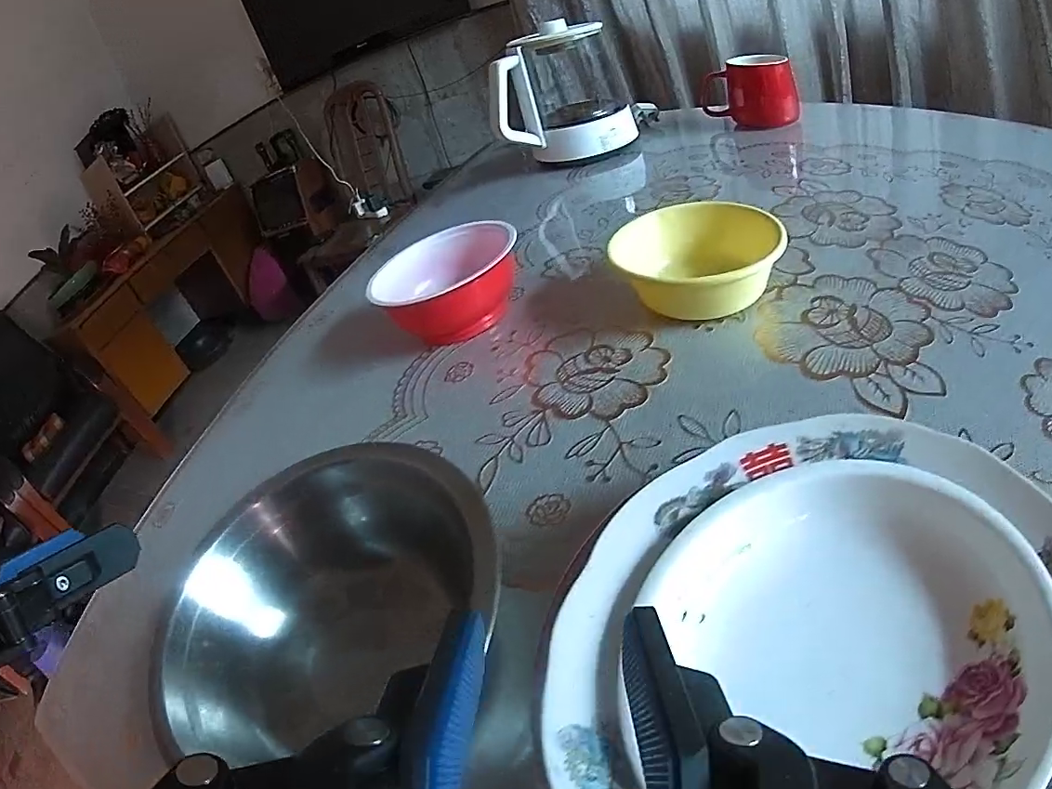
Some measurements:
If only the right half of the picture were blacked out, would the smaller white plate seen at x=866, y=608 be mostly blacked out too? yes
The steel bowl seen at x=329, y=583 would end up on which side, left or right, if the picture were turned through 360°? left
